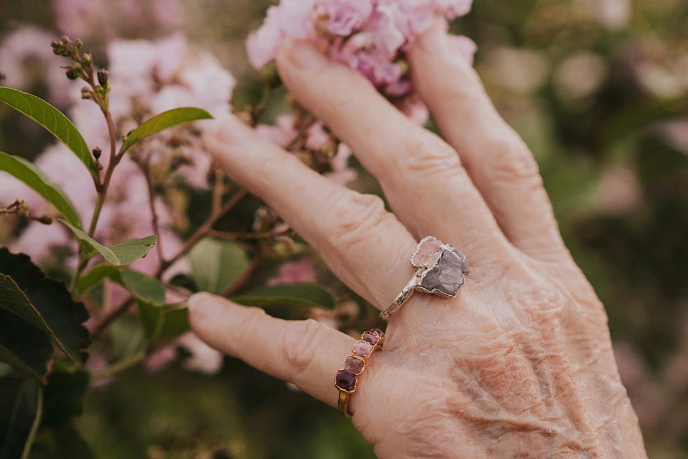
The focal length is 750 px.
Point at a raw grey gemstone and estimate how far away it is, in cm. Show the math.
Location: (445, 275)
Endpoints: (431, 291), (464, 257)
Span in pixels = sqrt((464 - 431)^2 + (291 - 257)^2) = 47 px
Real span: about 1.1 cm
Distance = focal length * real span / span in pixels = 750 * 1.1 / 47 = 17.6 cm
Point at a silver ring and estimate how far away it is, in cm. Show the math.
Location: (432, 273)
Endpoints: (380, 317), (458, 250)
Span in pixels = sqrt((458 - 380)^2 + (317 - 250)^2) = 103 px
Real span: about 2.5 cm
Distance = focal length * real span / span in pixels = 750 * 2.5 / 103 = 18.2 cm
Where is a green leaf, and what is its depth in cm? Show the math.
Location: (287, 296)
Endpoints: (231, 299), (332, 296)
Span in pixels = sqrt((332 - 231)^2 + (299 - 296)^2) = 101 px
Real span: about 2.6 cm
Distance = focal length * real span / span in pixels = 750 * 2.6 / 101 = 19.3 cm
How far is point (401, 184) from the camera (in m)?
0.191
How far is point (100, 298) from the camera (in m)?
0.213
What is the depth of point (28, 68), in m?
0.267
